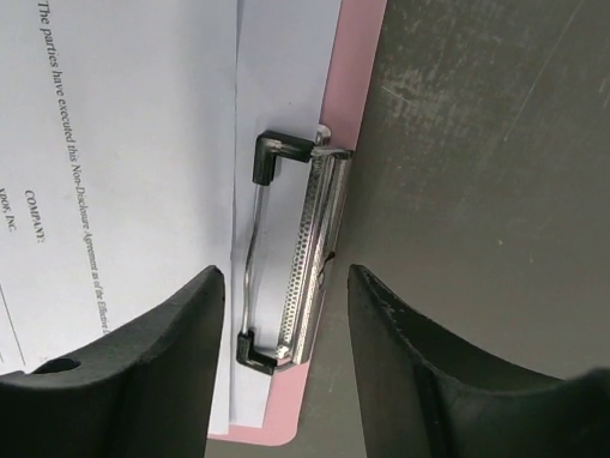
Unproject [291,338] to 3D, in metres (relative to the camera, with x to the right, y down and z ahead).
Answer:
(-0.005, 0.042, 0.182)

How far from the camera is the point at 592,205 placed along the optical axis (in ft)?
0.49

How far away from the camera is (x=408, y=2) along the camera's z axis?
11.7cm

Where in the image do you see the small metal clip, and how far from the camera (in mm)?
[315, 245], 159 mm

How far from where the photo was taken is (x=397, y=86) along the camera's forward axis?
0.424 ft

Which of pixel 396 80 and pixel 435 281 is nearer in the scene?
pixel 396 80

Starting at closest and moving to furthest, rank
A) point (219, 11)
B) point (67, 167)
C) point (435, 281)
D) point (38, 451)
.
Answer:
point (38, 451)
point (219, 11)
point (67, 167)
point (435, 281)

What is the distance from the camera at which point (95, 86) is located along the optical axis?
0.420ft

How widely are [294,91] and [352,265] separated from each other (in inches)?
2.34

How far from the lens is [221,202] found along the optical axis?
0.490 ft

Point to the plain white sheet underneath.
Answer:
(288, 26)

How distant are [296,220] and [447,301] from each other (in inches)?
2.60

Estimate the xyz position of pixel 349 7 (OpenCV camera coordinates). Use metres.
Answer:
(0.011, -0.056, 0.117)

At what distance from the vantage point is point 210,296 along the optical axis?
0.12 meters

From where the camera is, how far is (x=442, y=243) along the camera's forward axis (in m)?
0.16

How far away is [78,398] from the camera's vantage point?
48 millimetres

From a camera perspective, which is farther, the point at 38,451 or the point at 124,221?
the point at 124,221

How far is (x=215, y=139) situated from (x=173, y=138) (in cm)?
1.2

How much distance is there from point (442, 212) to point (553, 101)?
45mm
